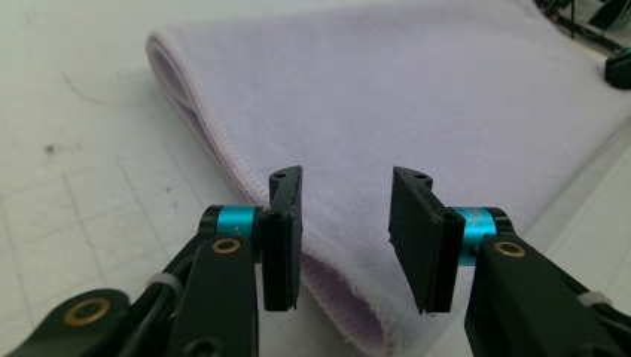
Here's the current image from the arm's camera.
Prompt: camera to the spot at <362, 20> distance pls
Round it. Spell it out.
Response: nine inches

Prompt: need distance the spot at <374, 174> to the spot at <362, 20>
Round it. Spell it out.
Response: five inches

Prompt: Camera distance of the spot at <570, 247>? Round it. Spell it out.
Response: six inches

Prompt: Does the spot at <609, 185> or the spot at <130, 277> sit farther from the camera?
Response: the spot at <609, 185>

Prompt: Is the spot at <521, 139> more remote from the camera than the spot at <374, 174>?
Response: yes

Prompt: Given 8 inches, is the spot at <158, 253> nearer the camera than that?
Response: yes

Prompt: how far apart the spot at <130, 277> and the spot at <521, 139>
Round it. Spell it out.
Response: nine inches

